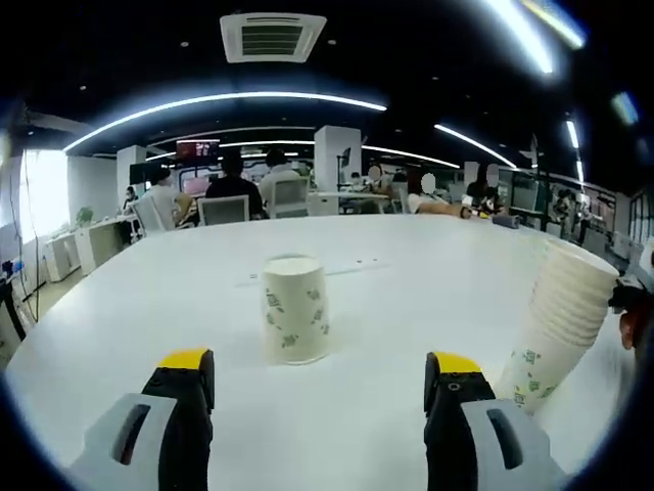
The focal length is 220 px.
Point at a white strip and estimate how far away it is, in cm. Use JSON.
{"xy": [446, 128], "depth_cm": 373.9}
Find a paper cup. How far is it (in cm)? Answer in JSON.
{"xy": [296, 316], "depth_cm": 16.5}
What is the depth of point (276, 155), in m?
2.133
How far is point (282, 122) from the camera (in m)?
4.663
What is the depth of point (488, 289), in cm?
28.6
